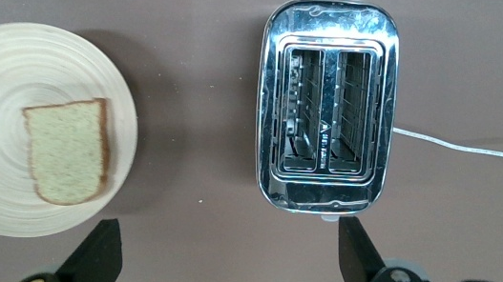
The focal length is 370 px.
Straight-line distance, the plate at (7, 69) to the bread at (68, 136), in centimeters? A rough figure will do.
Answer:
The bread at (68, 136) lies at a distance from the plate at (7, 69) of about 14 centimeters.
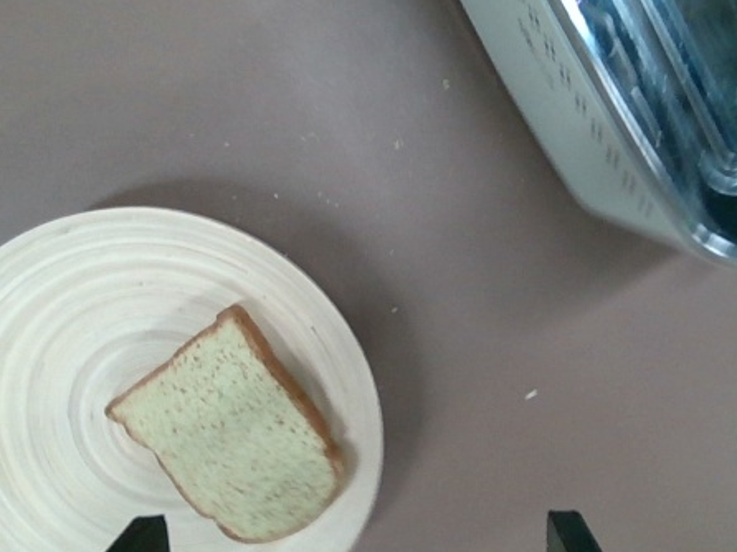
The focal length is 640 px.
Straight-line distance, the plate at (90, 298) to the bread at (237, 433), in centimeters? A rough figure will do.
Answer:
The bread at (237, 433) lies at a distance from the plate at (90, 298) of about 13 centimeters.
